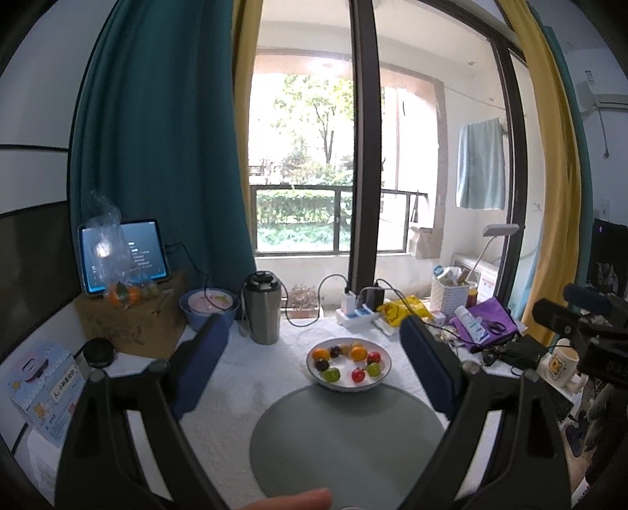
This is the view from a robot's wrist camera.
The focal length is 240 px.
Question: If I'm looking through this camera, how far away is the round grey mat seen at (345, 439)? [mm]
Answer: Approximately 292 millimetres.

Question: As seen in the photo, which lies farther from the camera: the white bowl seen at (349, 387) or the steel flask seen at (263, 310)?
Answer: The steel flask lies farther out.

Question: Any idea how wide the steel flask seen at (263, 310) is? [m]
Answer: Something like 0.087 metres.

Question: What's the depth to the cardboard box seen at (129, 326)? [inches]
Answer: 15.5 inches or so.

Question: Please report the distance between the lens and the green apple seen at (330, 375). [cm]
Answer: About 41.7 centimetres from the camera.

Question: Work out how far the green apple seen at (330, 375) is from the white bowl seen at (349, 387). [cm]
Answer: The distance is about 4.5 centimetres.

